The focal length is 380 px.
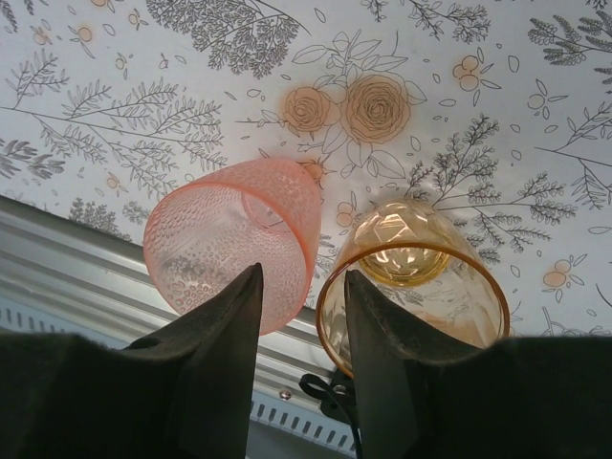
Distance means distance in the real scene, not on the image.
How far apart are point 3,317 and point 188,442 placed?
401mm

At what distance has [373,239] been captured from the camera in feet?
0.543

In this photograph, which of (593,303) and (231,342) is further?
(593,303)

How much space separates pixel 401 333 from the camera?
83 millimetres

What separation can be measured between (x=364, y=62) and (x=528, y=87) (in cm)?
8.8

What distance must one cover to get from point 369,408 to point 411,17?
191 millimetres

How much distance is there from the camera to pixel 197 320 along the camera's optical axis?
9.1cm

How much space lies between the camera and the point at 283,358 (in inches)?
12.21

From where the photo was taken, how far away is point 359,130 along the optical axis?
0.225 metres

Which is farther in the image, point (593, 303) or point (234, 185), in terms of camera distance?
point (593, 303)

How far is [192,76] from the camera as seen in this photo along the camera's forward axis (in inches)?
9.07

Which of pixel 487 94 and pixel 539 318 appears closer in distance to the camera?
pixel 487 94

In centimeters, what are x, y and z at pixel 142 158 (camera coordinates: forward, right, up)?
(26.0, -11.5, 4.8)

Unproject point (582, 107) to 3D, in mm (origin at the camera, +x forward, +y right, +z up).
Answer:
(198, 146, 64)

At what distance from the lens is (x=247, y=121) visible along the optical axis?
23.5cm

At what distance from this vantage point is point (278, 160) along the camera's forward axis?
23.1 cm

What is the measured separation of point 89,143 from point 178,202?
0.487 ft
